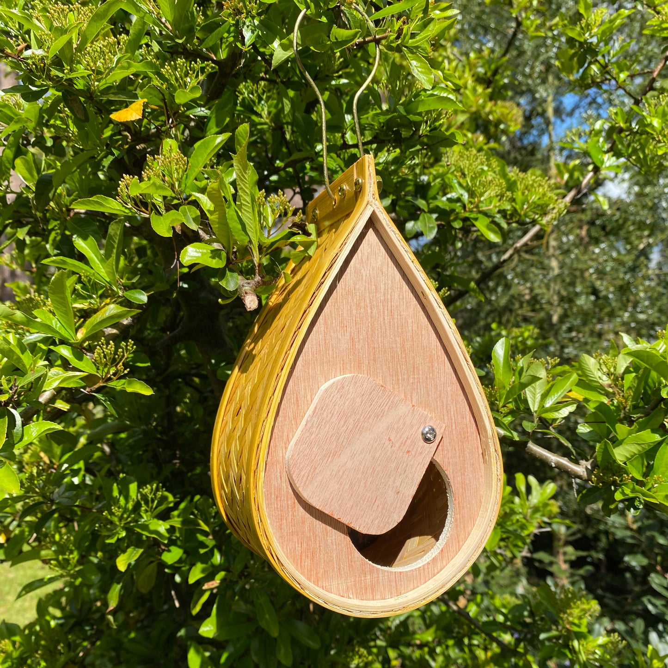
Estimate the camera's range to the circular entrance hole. 42.6 centimeters
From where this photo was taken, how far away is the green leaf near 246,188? 35.1 centimeters
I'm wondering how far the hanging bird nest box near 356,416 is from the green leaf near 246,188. 12.4 centimeters
